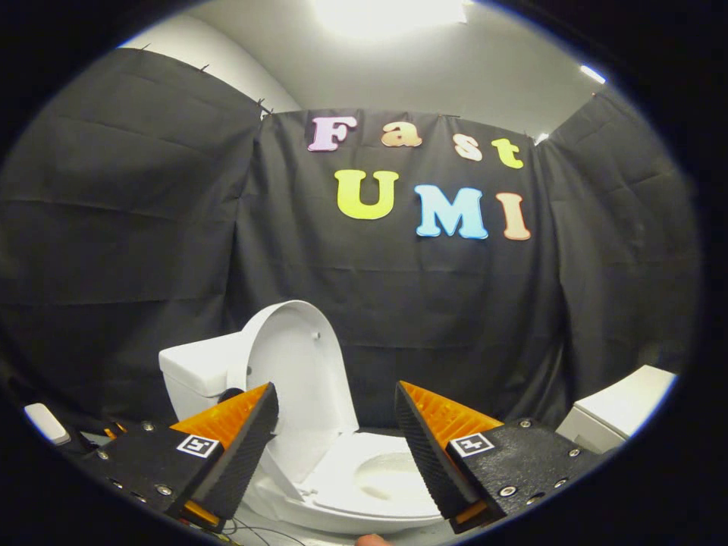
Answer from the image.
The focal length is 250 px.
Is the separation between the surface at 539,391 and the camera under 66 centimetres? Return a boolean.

false

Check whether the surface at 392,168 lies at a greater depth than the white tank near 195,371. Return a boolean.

true

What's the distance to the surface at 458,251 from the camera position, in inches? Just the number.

46.8

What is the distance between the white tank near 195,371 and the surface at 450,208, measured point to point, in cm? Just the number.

131.8

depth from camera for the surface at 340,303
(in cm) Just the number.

114.2

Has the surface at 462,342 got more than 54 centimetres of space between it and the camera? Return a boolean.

true

